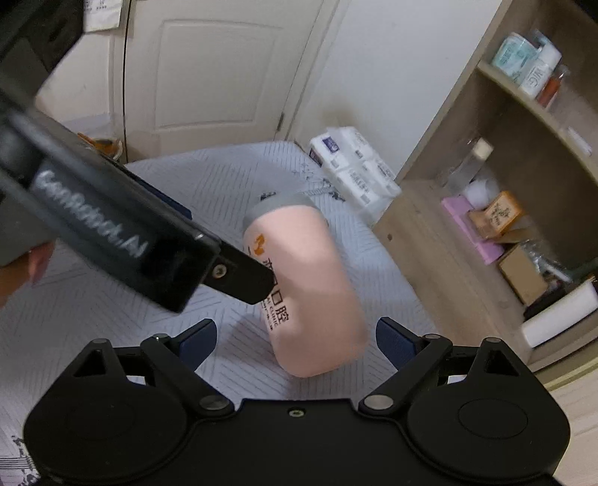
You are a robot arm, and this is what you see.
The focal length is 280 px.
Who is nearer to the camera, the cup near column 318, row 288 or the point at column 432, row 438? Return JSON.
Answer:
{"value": "point at column 432, row 438"}
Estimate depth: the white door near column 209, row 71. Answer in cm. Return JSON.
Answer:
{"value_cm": 88.0}
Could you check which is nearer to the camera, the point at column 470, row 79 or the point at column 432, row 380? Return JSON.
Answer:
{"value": "point at column 432, row 380"}
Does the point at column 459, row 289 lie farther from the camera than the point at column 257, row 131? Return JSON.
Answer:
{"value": false}
